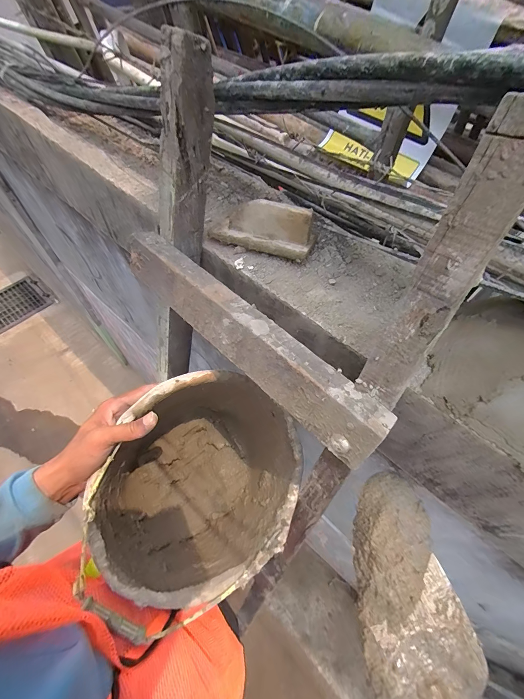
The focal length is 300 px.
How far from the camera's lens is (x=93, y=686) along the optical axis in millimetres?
260

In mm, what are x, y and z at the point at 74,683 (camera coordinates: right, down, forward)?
(-157, 279, 248)

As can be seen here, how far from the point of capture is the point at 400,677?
0.214m

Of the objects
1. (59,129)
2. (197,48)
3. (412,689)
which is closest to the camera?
(412,689)

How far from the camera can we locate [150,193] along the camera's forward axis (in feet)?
1.714

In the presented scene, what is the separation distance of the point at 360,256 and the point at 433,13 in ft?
0.912

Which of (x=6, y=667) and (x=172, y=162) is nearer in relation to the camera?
(x=6, y=667)

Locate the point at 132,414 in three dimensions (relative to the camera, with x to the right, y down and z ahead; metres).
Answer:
(-0.163, 0.082, 0.372)

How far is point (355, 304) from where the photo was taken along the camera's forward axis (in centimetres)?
40.0

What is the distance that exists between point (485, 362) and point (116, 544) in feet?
1.564

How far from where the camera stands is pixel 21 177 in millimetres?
1199

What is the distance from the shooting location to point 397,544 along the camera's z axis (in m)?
0.236

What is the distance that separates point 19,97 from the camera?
73.1 centimetres

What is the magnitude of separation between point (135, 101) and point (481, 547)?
38.02 inches

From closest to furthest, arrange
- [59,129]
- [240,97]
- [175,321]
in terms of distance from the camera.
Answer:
[240,97] → [175,321] → [59,129]

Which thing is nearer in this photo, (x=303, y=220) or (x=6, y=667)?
(x=6, y=667)

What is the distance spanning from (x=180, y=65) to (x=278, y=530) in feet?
1.819

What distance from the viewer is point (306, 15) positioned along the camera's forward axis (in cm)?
39.5

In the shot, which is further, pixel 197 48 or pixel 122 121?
pixel 122 121

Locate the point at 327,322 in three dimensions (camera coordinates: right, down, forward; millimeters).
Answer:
(83, -35, 376)

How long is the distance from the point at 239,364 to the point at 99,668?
318 millimetres

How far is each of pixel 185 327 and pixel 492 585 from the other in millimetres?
809

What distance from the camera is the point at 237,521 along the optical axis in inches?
18.41
